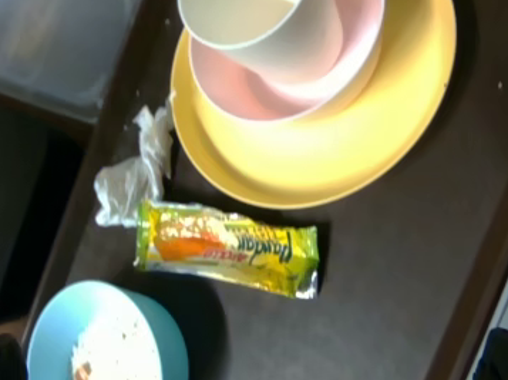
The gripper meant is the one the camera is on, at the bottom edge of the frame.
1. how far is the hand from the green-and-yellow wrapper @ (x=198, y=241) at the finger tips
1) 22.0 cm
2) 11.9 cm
1) 22.0 cm
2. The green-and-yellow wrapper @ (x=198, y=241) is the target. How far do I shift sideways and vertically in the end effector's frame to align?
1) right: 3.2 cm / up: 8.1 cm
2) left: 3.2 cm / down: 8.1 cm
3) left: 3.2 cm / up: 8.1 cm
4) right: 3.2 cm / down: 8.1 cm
2) left: 3.2 cm / down: 8.1 cm
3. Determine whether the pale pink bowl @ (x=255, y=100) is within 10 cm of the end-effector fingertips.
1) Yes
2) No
2) No
